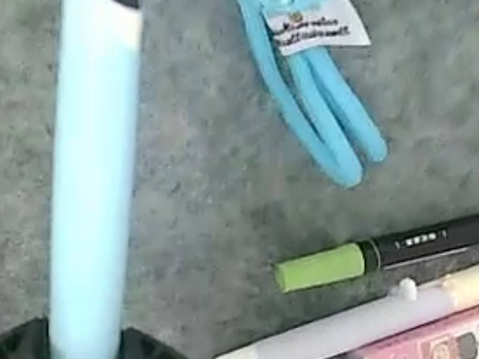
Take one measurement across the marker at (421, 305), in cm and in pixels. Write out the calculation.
True size ≈ 1.3 cm
Edge pixels: (414, 283), (428, 323)
Size in the image = √((428 − 414)² + (323 − 283)²) = 42 px
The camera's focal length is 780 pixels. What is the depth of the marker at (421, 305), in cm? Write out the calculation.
Distance = focal length × true size ÷ size in the image = 780 × 1.3 ÷ 42 = 24.1 cm
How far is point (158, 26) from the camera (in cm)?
21.8
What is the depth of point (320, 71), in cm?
22.5
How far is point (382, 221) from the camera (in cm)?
24.8
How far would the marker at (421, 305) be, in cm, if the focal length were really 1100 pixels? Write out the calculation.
Distance = focal length × true size ÷ size in the image = 1100 × 1.3 ÷ 42 = 34.0 cm
